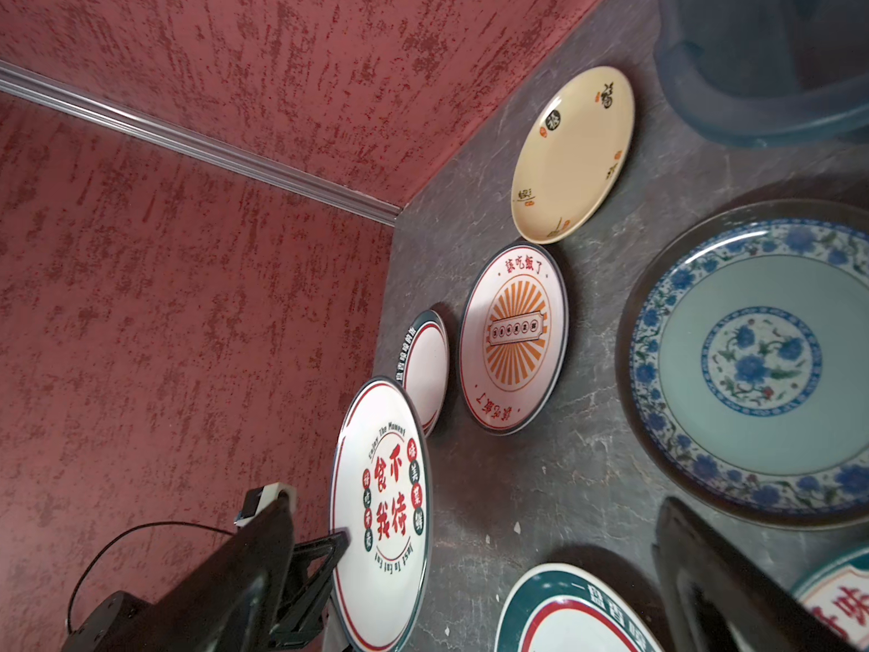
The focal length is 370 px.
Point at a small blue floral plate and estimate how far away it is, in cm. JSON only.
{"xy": [801, 350], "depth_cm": 18.1}
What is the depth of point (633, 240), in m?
0.284
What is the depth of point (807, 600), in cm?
15.3
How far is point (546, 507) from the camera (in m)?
0.307
